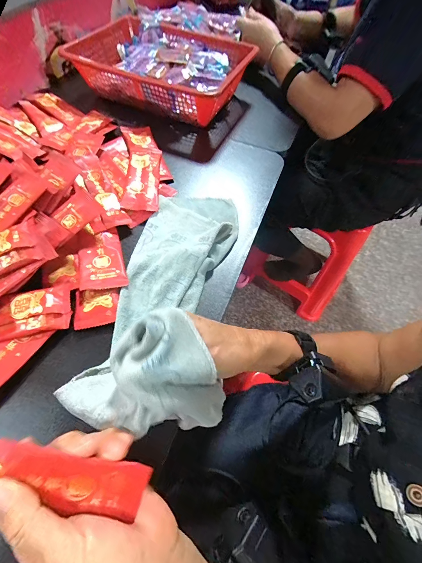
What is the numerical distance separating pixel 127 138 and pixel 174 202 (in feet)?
0.509

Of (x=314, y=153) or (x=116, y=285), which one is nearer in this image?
(x=116, y=285)

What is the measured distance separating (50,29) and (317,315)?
110.9cm

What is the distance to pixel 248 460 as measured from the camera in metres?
0.363

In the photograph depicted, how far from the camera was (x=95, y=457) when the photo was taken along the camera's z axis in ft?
0.544

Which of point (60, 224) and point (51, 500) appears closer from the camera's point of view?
point (51, 500)

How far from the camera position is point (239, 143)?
0.460 m

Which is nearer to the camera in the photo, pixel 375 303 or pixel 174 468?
pixel 174 468

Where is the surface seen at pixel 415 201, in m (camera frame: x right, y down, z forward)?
(0.537, -0.210, 0.692)

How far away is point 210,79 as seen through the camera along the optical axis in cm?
48.4

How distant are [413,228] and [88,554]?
1.741m

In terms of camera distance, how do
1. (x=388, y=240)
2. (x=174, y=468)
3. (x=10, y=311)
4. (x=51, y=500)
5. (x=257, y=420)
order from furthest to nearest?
(x=388, y=240) → (x=257, y=420) → (x=174, y=468) → (x=10, y=311) → (x=51, y=500)

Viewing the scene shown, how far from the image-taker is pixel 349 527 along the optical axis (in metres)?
0.265

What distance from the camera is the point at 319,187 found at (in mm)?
679

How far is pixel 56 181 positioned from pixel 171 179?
0.154 m

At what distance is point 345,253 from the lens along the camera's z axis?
2.768 feet

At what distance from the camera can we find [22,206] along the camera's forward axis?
0.971 ft

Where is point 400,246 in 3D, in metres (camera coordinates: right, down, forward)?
(0.988, -0.184, 1.377)

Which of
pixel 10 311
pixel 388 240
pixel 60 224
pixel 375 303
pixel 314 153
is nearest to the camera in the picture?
pixel 10 311

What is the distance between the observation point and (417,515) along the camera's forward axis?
181 mm

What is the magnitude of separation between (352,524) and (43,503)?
28.5 centimetres

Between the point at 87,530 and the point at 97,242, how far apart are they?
0.262 metres

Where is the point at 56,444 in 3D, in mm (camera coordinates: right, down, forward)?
(-97, 102, 165)
